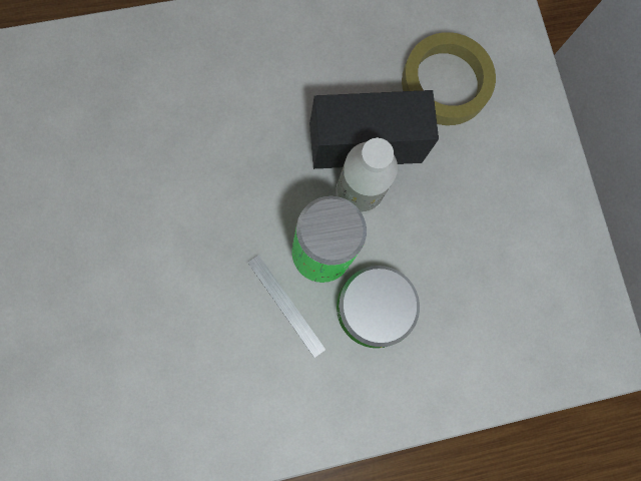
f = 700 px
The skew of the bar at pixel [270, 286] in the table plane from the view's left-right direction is 54 degrees.
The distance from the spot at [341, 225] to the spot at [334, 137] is 11 cm.
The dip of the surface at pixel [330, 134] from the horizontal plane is 0 degrees.
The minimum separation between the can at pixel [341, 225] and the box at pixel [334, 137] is 6 cm.
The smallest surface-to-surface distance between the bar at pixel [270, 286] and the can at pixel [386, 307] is 3 cm.
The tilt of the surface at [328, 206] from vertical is 90 degrees.
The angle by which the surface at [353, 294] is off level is 0 degrees.
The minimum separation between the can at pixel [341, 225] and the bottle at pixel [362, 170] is 2 cm.
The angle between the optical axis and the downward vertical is 12 degrees.
